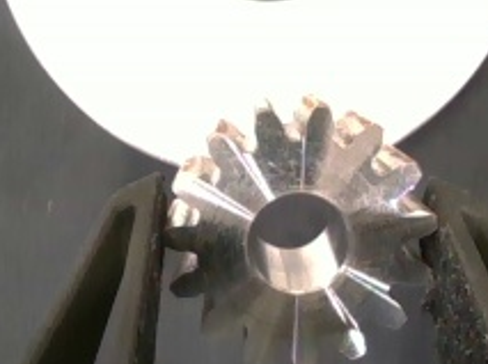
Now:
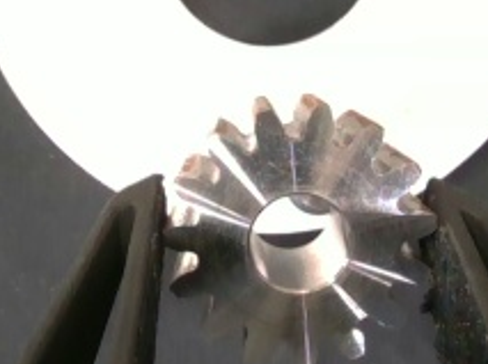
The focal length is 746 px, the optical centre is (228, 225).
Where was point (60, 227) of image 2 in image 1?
[47, 156]
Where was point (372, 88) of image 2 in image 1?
[345, 50]
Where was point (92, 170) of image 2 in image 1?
[84, 106]
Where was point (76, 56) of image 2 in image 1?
out of view
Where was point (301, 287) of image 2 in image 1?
moved
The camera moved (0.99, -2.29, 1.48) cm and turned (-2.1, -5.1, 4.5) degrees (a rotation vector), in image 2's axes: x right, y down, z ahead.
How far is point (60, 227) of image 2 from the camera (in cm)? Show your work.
Match in image 1: (47, 156)
Lens distortion: small
Without the rotation = (47, 156) rotated by (2.1, 5.1, -4.5) degrees = (110, 141)
Parallax in y = 141 - 227 = -86 px
Pixels from centre = 141 - 225 = -84 px
Depth = (focal length * move down - pixels from centre * move ahead) / parallax = (746 * (-2.29) - (-84) * 1.48) / (-86) = (-1708.34 - (-124.32)) / (-86) = -1584.02 / (-86) = 18.4 cm
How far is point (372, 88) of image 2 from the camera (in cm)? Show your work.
Match in image 1: (345, 50)
Lens distortion: small
Without the rotation = (345, 50) rotated by (2.1, 5.1, -4.5) degrees = (400, 6)
Parallax in y = 6 - 88 = -82 px
Pixels from centre = 6 - 225 = -219 px
Depth = (focal length * move down - pixels from centre * move ahead) / parallax = (746 * (-2.29) - (-219) * 1.48) / (-82) = (-1708.34 - (-324.12)) / (-82) = -1384.22 / (-82) = 16.9 cm
